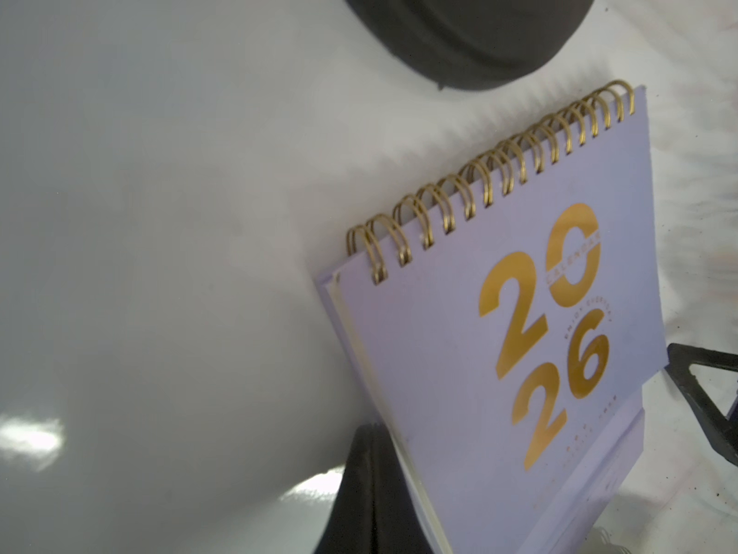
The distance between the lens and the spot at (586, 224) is 11.2 cm.
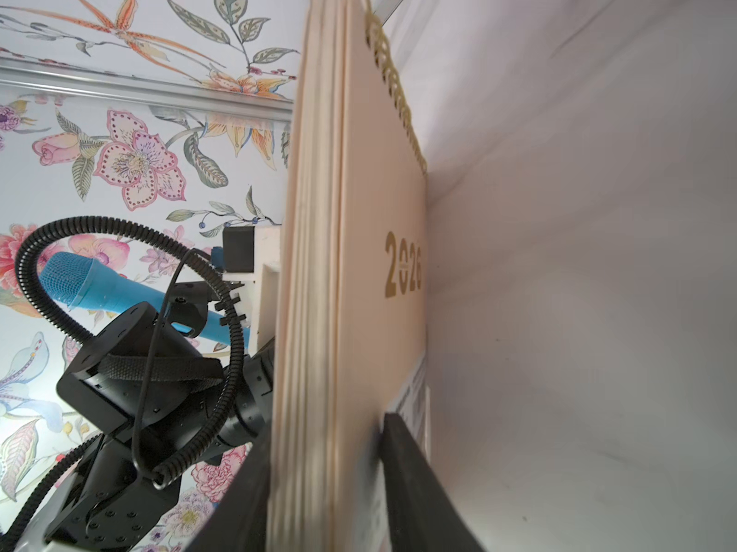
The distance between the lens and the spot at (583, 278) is 12.5 cm.
